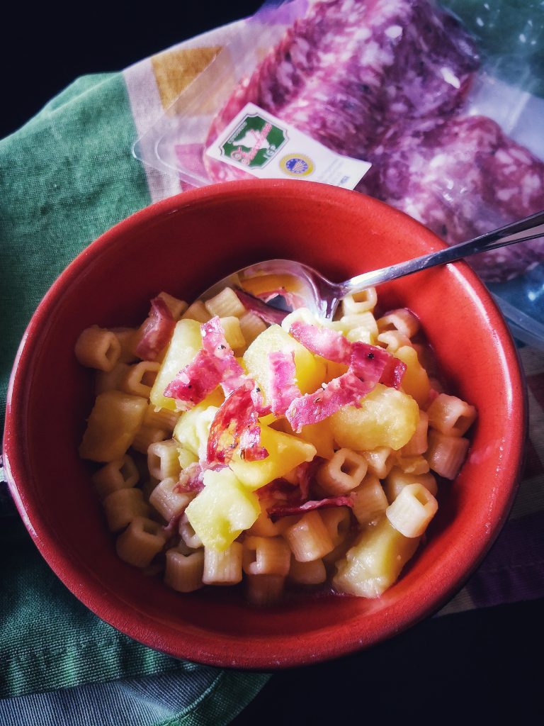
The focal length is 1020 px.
the green label located at (253, 142) depth value (inches): 15.1
the product label located at (281, 151)/the potato cube located at (376, 420) farther from lens: product label
distance between the cured meat located at (327, 400) and the potato cube located at (376, 420) (inches): 0.6
the diced potato located at (176, 360) camera depth (inches): 11.9
